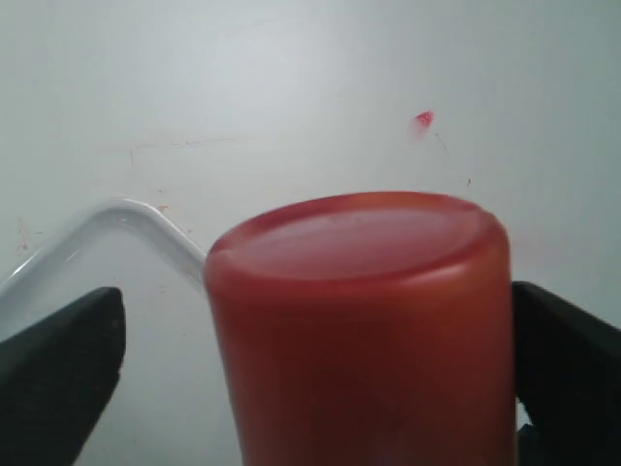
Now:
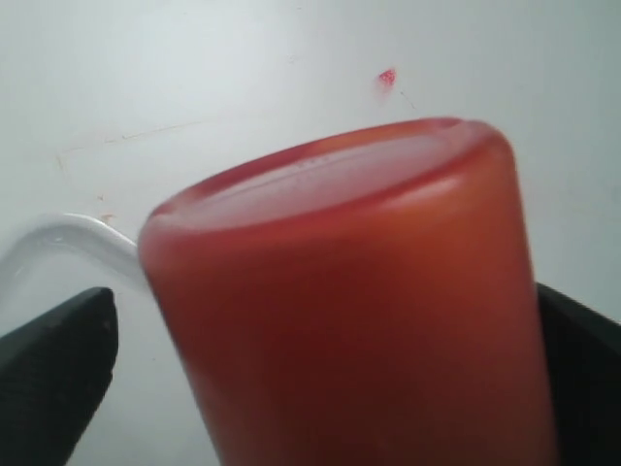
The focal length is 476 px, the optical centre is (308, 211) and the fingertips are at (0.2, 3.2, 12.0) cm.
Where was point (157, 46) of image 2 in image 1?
[225, 66]
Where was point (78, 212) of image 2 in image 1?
[140, 199]
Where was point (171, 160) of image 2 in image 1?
[224, 168]
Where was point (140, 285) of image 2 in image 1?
[183, 270]
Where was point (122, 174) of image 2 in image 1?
[181, 173]
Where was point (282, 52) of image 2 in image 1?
[332, 86]
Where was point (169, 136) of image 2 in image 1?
[225, 147]
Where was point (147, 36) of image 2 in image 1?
[218, 57]
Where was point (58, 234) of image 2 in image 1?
[124, 215]
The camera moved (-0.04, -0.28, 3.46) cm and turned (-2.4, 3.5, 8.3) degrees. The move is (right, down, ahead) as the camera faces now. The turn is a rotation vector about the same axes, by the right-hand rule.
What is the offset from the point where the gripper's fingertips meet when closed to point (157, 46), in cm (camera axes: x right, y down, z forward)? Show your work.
Match in image 1: (225, 66)
Lens distortion: small, but the point shifts too little to triangulate reliably
Depth ≈ 28.5 cm
Right of the camera ≈ -8.9 cm
Down from the camera ≈ -9.8 cm
From the fingertips = (right, down, depth) − fingertips = (-8.9, -9.8, 28.5) − (0.2, 3.2, 12.0) = (-9.1, -13.0, 16.5) cm
Between the fingers? no
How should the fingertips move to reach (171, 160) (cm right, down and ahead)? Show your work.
Match in image 1: (224, 168)
Lens distortion: small
Corrected for the turn = (224, 168) rotated by (2.4, -3.5, -8.3) degrees = (186, 162)
Disparity in x = 186 − 171 = 15 px
Pixels from centre = 186 − 308 = -122 px
Depth = (focal length × move right − pixels from centre × move ahead) / disparity = (476 × (-0.04) − (-122) × 3.46) / 15 = (-19.04 − (-422.12)) / 15 = 403.08 / 15 = 26.9 cm
Right of the camera = (x − centre x) × depth / focal length = (171 − 308) × 26.9 / 476 = -7.7 cm
Down from the camera = (y − centre y) × depth / focal length = (160 − 211) × 26.9 / 476 = -2.9 cm
From the fingertips = (right, down, depth) − fingertips = (-7.7, -2.9, 26.9) − (0.2, 3.2, 12.0) = (-7.9, -6.1, 14.9) cm
Between the fingers? no
